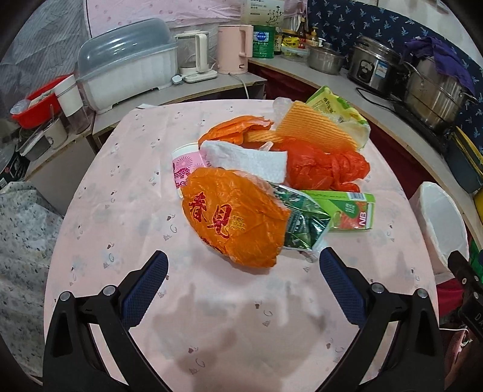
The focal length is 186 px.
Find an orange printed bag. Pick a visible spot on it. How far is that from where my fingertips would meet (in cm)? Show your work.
Where the fingertips would meet: at (242, 243), depth ≈ 13.1 cm
Orange printed bag: at (232, 219), depth ≈ 18.4 cm
Forward = object depth - fingertip depth = 18.4 - 13.1 = 5.3 cm
Right of the fingertips ≈ -0.9 cm
Down from the fingertips ≈ -1.1 cm
Distance = √(forward² + right² + down²) = √(5.3² + (-0.9)² + (-1.1)²) = 5.5 cm
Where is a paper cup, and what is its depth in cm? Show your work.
Location: (180, 169)
Opposite edges: (173, 174), (206, 164)
Size in pixels = √((206 - 173)² + (174 - 164)²) = 34 px
Actual size ≈ 5.0 cm
Depth = focal length × actual size / size in pixels = 186 × 5.0 / 34 = 27.4 cm
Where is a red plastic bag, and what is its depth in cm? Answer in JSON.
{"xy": [326, 165], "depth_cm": 24.4}
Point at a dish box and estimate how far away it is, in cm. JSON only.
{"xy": [127, 70], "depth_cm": 43.3}
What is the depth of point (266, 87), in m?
0.697
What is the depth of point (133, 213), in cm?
24.6
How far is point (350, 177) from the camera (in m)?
0.254
